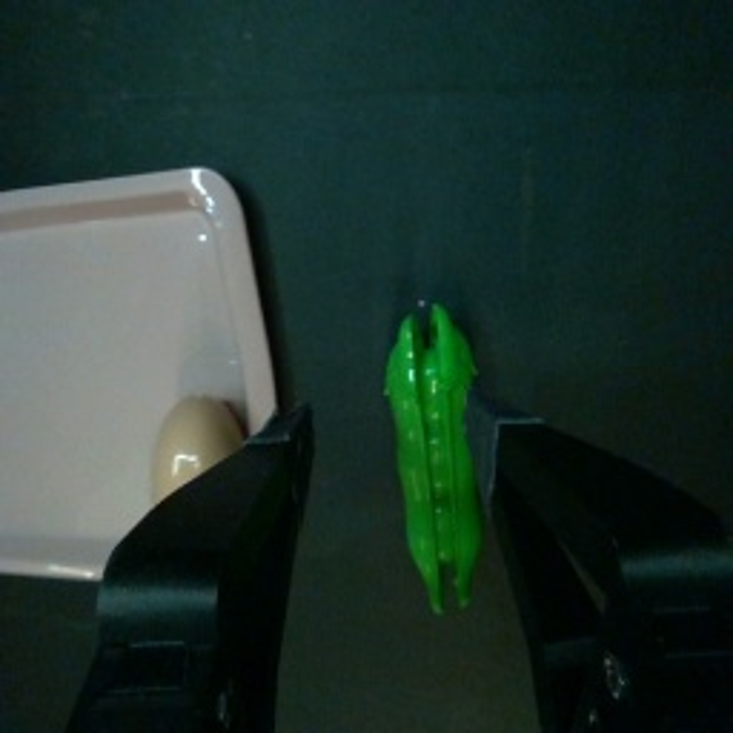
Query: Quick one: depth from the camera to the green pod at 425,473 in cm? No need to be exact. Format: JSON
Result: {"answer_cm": 16}
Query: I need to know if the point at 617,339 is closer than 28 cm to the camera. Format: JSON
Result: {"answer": true}
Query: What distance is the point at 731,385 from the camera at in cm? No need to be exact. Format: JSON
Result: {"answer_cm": 17}
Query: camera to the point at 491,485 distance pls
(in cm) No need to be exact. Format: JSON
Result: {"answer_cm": 13}
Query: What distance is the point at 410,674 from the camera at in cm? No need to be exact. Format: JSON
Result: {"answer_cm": 22}
